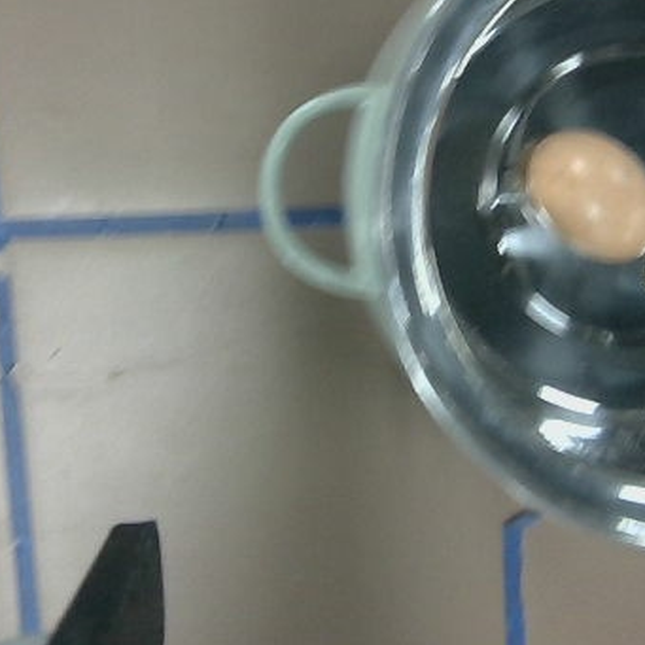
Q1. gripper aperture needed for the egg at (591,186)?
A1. Best guess: 41mm.

